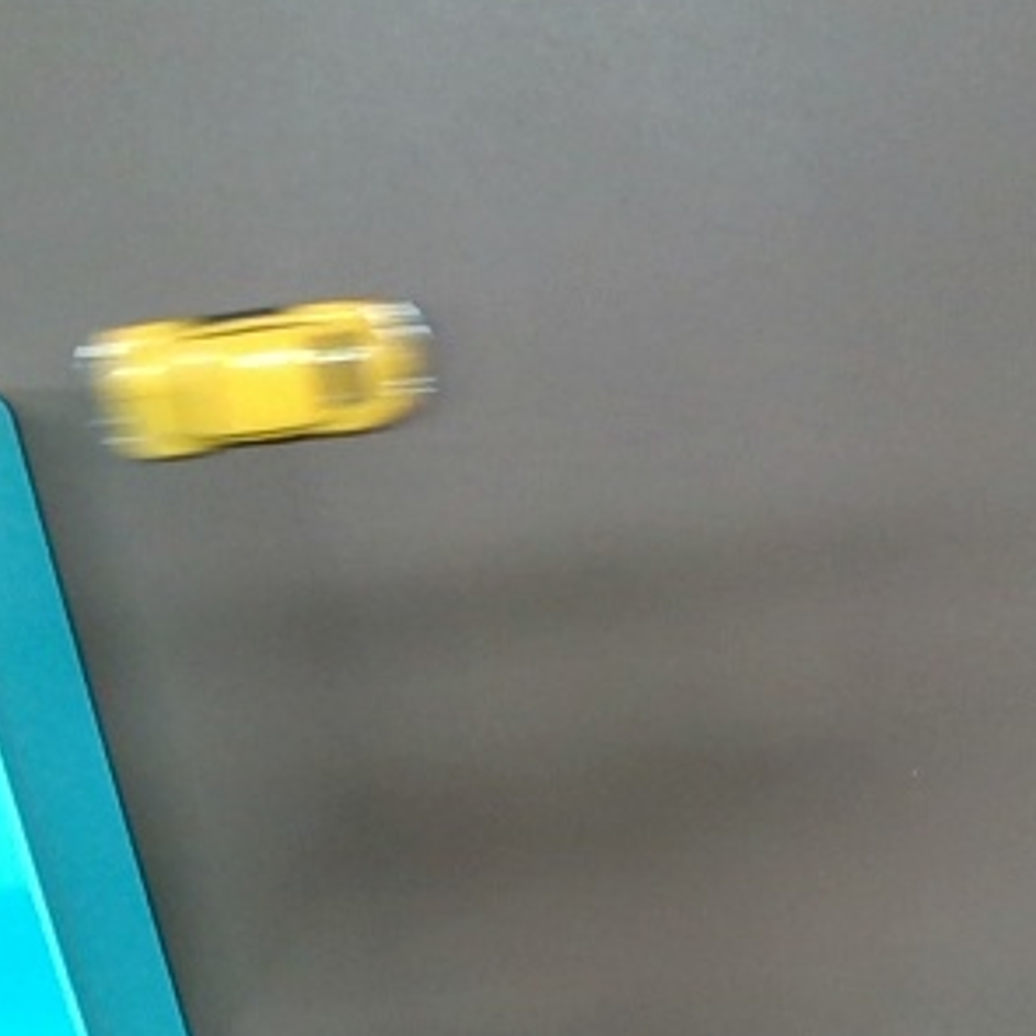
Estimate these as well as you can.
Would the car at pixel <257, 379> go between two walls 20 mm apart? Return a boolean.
false
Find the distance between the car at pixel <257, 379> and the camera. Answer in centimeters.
49.7 cm
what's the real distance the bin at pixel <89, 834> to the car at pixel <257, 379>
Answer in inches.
7.0 in
